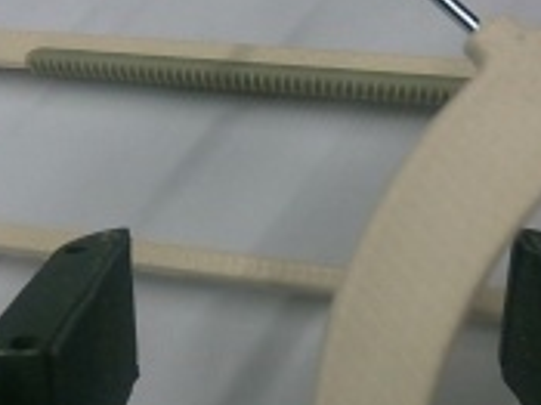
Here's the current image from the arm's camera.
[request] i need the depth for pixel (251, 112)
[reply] 16.6 cm
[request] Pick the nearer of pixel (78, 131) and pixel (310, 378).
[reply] pixel (310, 378)
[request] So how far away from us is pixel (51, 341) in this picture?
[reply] 6.9 cm
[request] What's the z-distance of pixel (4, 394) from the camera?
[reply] 6.7 cm
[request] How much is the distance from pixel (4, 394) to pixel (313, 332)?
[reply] 7.7 cm
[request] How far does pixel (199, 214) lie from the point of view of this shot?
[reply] 15.2 cm
